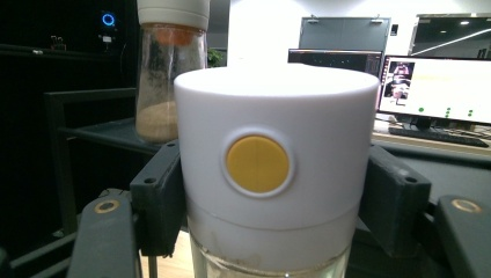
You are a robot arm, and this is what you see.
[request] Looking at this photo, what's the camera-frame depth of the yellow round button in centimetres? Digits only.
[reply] 5.9
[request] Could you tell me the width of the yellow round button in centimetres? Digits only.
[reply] 1.5
